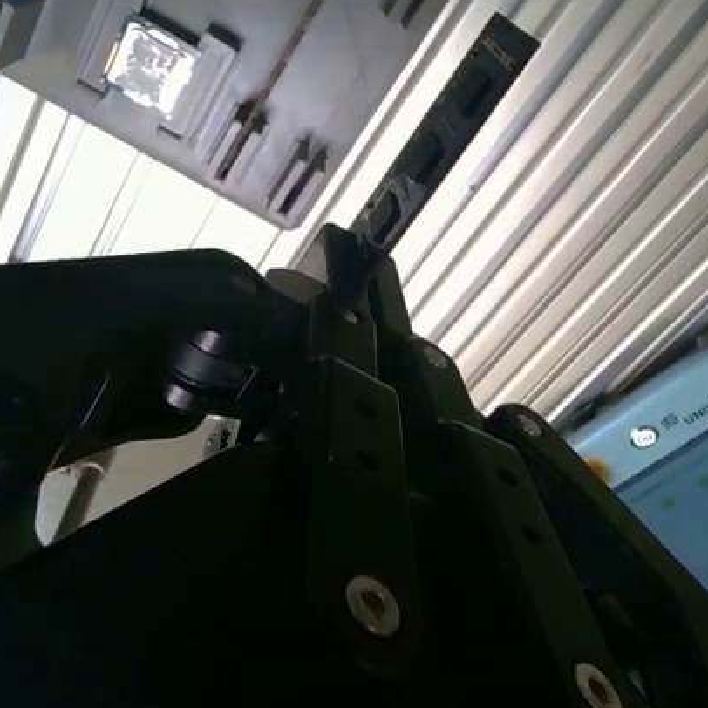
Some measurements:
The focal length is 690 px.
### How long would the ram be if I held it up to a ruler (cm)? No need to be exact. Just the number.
5

